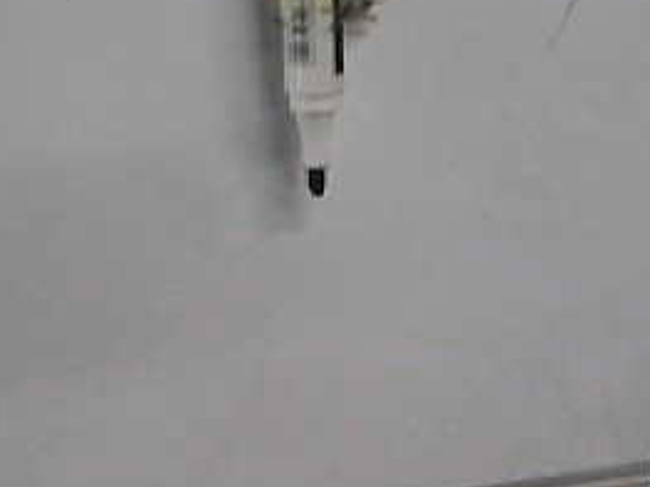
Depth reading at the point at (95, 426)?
Approx. 31.5 centimetres.
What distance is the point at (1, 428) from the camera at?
Approx. 31.2 centimetres.
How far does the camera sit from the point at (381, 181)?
Approx. 31.4 centimetres.
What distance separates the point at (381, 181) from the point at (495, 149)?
Approx. 3.1 centimetres.
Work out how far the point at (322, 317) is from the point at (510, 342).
Approx. 5.1 centimetres.
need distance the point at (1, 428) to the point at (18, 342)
Approx. 2.2 centimetres.
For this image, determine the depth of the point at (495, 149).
Approx. 31.6 centimetres.
